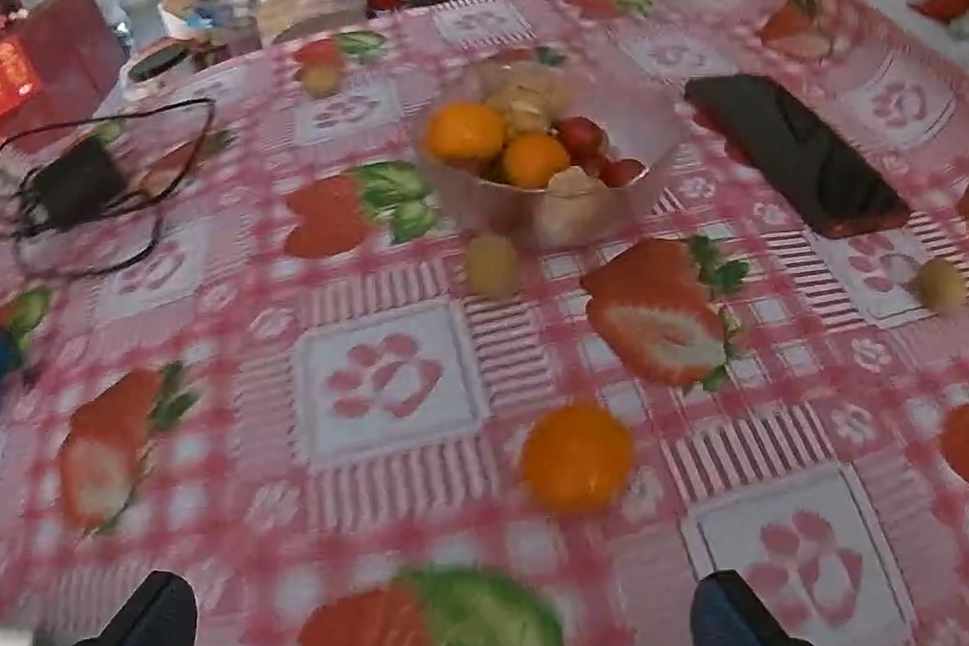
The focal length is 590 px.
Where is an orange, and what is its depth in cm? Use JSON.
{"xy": [577, 457], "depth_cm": 17.4}
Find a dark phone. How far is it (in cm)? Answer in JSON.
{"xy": [839, 196], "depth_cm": 24.8}
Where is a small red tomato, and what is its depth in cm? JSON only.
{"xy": [581, 135], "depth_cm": 25.4}
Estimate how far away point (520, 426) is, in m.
0.215
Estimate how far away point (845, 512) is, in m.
0.172
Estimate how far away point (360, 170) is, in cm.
32.7
